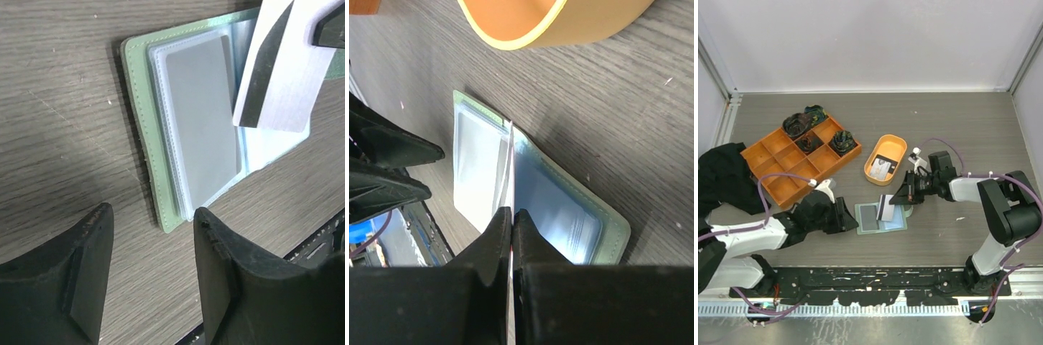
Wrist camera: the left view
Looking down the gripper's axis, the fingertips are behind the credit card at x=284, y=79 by 0.08 m.
